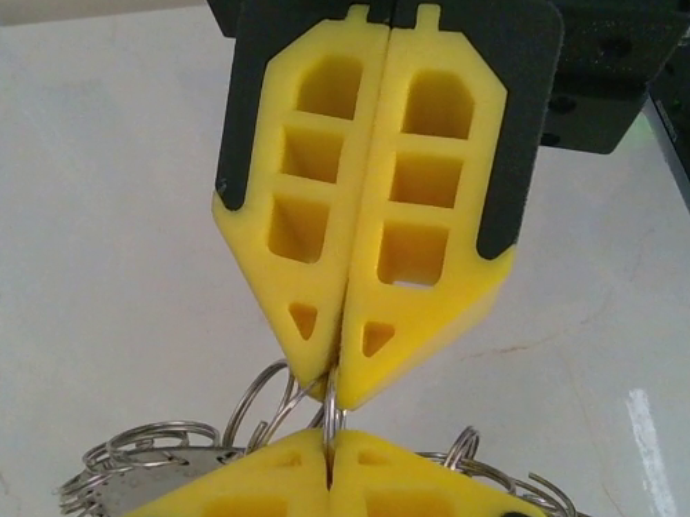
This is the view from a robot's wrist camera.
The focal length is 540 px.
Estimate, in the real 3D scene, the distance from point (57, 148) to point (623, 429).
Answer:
0.468 m
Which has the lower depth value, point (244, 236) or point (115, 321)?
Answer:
Point (244, 236)
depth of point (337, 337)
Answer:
0.090 m
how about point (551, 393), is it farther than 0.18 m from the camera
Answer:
Yes
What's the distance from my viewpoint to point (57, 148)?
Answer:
0.461 m
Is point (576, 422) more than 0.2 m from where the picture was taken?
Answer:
Yes
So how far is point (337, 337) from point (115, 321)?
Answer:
0.292 m
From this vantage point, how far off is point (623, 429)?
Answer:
0.268 m
